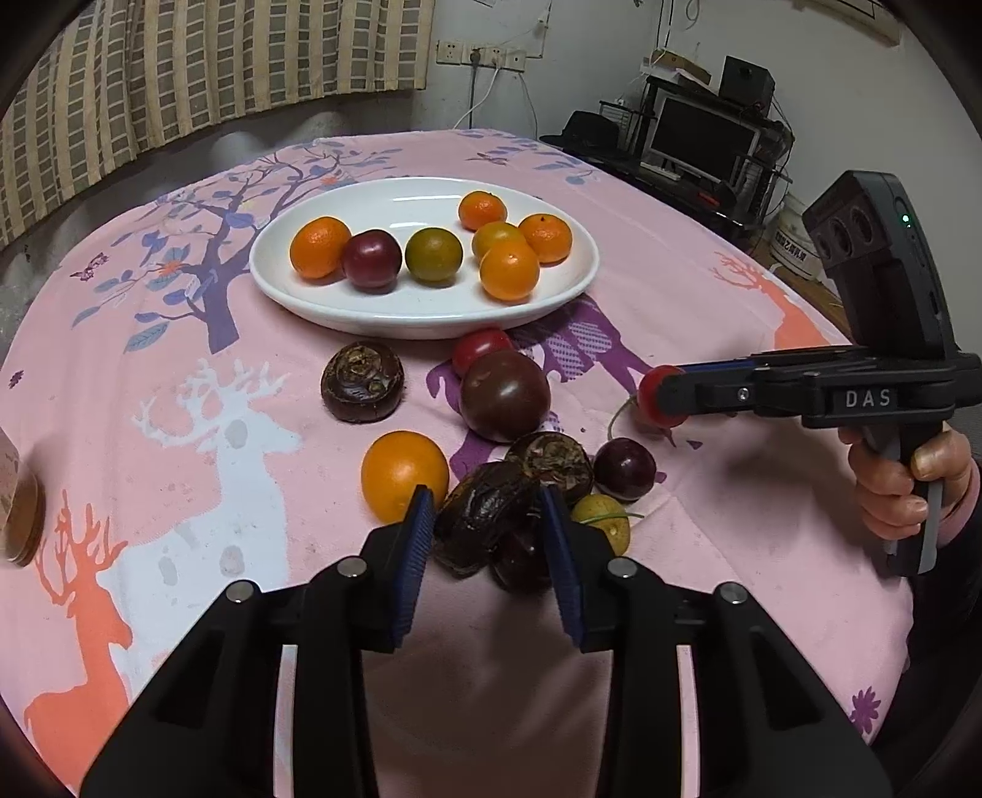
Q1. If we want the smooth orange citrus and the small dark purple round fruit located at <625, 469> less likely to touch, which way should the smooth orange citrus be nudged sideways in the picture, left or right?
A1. Left.

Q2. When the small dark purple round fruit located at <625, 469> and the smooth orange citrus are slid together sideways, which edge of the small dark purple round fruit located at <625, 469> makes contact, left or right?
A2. Left.

